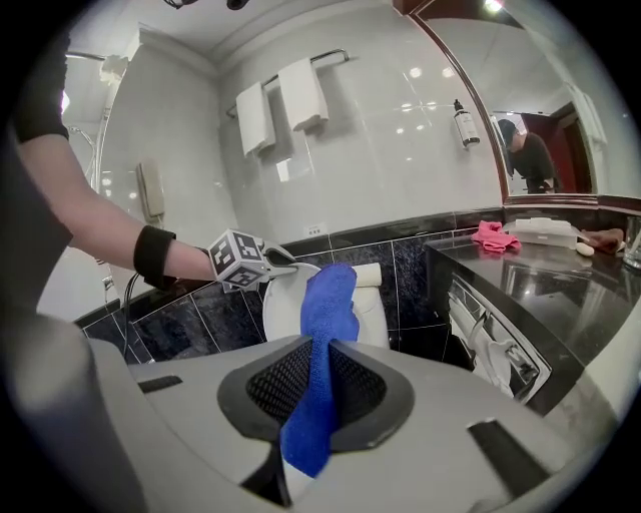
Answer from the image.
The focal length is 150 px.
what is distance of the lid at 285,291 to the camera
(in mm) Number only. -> 408
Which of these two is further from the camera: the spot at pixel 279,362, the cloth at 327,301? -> cloth at 327,301
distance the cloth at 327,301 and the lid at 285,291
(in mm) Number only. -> 315
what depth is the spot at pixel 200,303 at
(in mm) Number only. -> 483
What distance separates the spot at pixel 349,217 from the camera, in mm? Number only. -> 540
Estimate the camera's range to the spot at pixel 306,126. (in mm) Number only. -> 464
